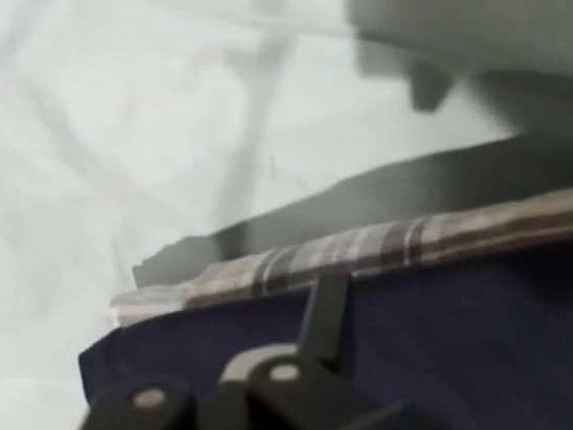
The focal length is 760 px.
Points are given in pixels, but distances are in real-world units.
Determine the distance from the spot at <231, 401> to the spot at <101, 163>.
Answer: Close to 17.1 centimeters.
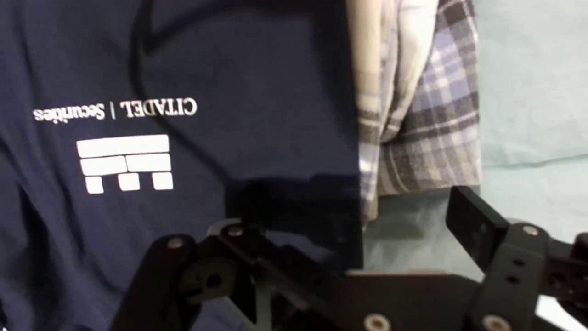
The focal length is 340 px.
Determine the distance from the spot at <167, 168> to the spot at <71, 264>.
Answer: Close to 8.4 centimeters.
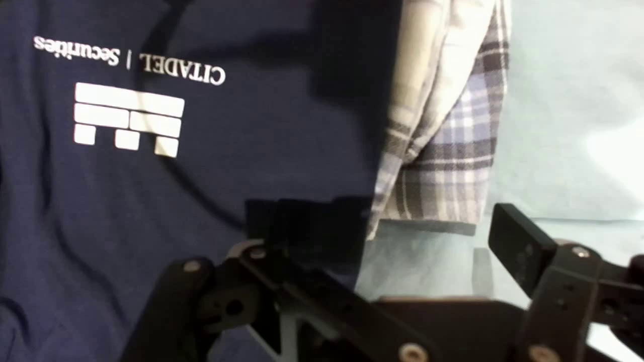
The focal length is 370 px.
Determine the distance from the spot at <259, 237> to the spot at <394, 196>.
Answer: Close to 7.7 centimeters.
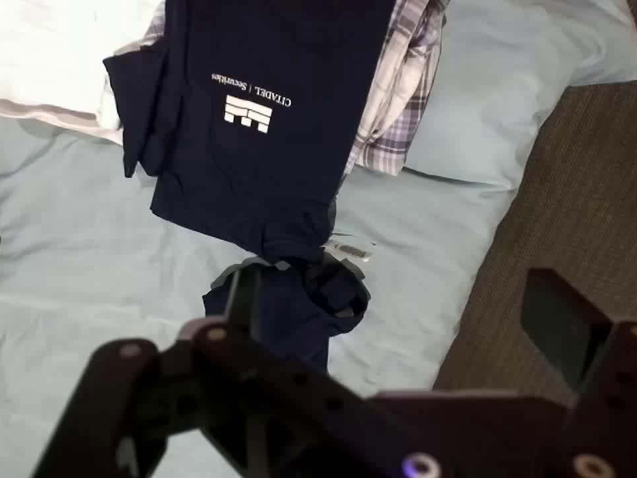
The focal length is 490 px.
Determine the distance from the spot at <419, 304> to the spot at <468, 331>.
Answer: Close to 78.2 centimeters.
